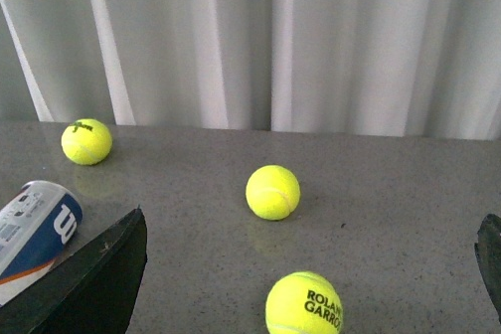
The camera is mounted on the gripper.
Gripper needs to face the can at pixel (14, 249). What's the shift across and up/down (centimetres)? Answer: It needs 25.5 cm to the left and 21.3 cm down.
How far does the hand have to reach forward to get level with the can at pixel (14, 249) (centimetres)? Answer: It's 19.2 cm.
